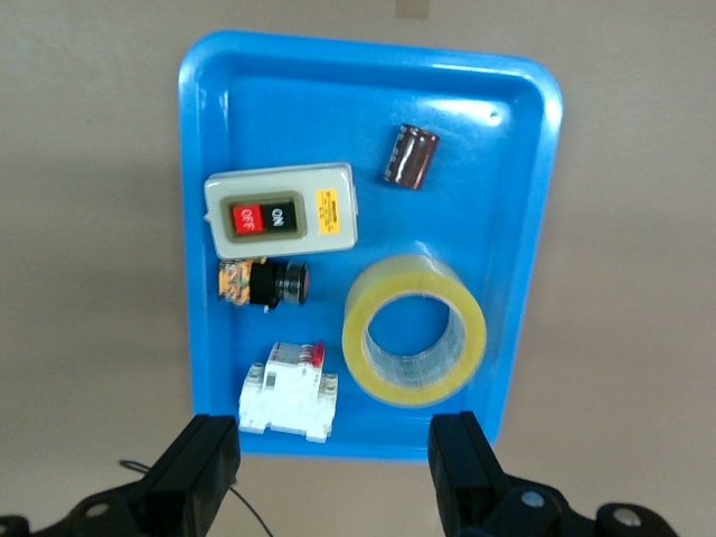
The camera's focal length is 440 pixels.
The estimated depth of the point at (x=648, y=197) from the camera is 349mm.
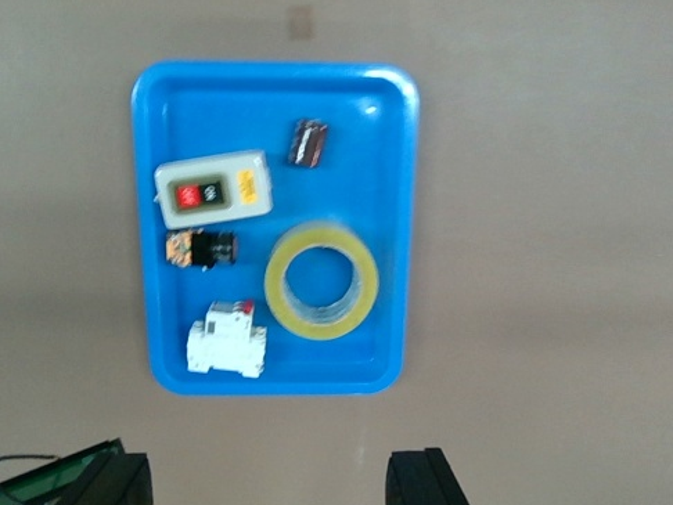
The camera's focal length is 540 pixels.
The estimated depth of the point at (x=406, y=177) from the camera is 523mm.
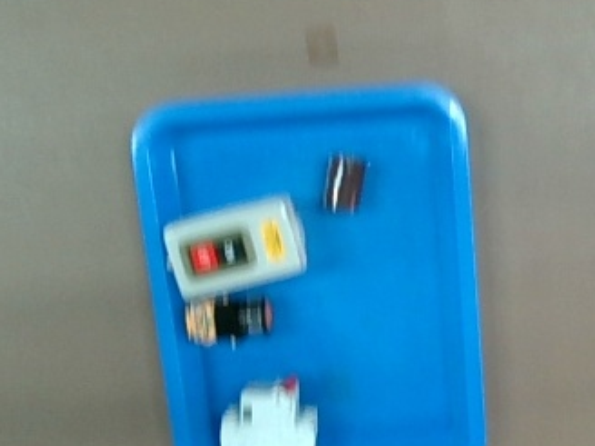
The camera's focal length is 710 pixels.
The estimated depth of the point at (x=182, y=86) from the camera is 600mm.
